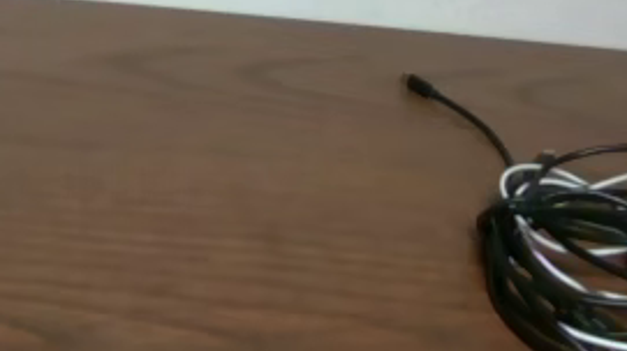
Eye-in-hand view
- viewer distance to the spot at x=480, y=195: 434 millimeters.
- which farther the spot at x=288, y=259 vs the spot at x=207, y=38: The spot at x=207, y=38.
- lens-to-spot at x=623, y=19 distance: 628 millimeters.
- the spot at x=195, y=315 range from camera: 330 millimeters.
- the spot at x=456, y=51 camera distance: 593 millimeters.
